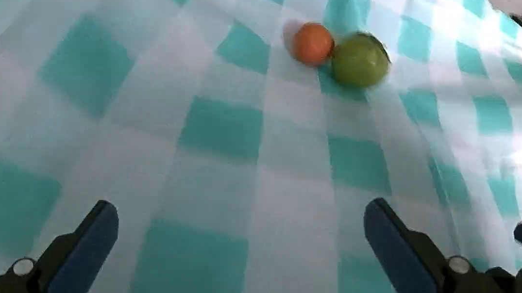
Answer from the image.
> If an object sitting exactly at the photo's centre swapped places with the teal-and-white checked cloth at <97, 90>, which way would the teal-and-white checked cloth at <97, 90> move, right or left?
right
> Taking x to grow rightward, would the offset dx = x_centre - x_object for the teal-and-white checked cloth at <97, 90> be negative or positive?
positive
